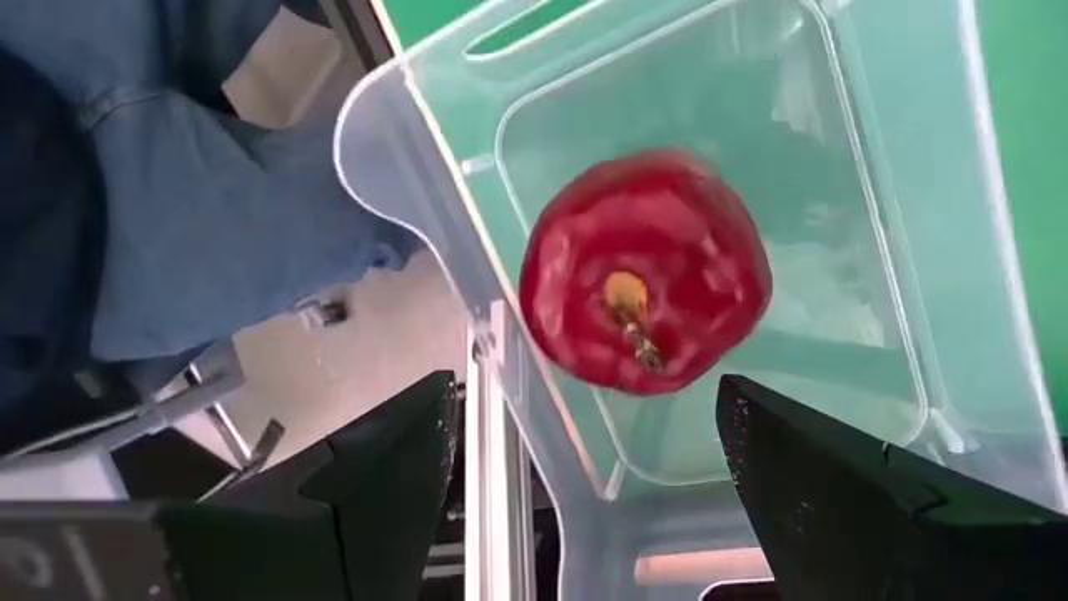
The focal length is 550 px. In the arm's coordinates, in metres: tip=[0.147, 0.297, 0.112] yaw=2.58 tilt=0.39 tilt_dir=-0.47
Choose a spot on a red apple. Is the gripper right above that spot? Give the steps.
Red apple: at (646, 272)
Spot straight below the gripper: (623, 350)
Gap right in the picture ≈ 0.004 m
Gap up in the picture ≈ 0.019 m
Picture right, in the arm's axes = (cos(yaw), sin(yaw)) = (cos(2.58), sin(2.58)) = (-0.846, 0.533)
Picture up, in the arm's axes = (-sin(yaw), cos(yaw)) = (-0.533, -0.846)
Move = gap right * picture right + gap up * picture up = 0.004 * (-0.846, 0.533) + 0.019 * (-0.533, -0.846) = (-0.014, -0.014) m
Goal = tip + move = (0.147, 0.297) + (-0.014, -0.014) = (0.133, 0.283) m
Length of the move = sqrt((-0.014)^2 + (-0.014)^2) = 0.01980 m
Lined up (within 0.02 m)? 0.01980 < 0.02, so yes
